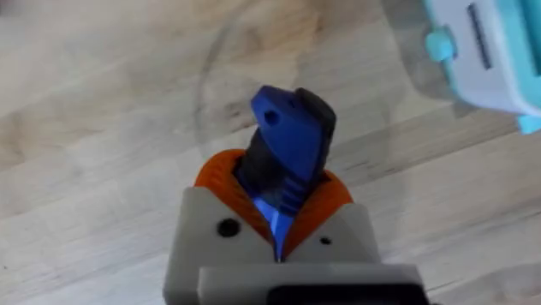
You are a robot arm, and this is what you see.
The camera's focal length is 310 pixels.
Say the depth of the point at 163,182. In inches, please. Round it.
It's about 12 inches away.
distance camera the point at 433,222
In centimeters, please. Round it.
It's about 32 centimeters away.
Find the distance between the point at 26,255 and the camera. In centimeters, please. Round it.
Around 34 centimeters.
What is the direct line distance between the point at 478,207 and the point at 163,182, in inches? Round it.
It's about 12 inches.
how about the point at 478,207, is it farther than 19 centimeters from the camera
Yep
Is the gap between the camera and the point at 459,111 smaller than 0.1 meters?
Nope
